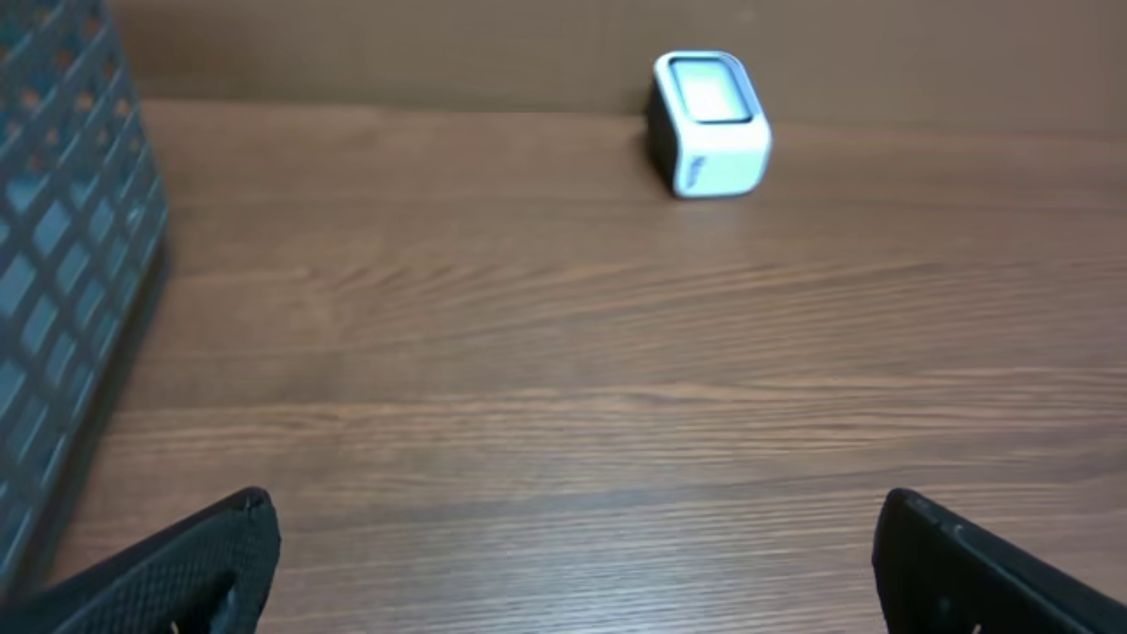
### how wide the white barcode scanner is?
10.8 cm

